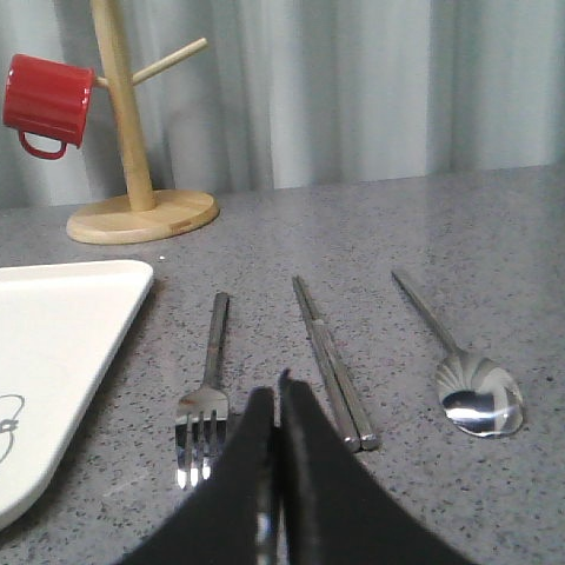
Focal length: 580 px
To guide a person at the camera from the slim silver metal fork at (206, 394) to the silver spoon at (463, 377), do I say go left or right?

right

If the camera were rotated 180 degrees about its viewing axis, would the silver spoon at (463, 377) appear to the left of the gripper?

yes

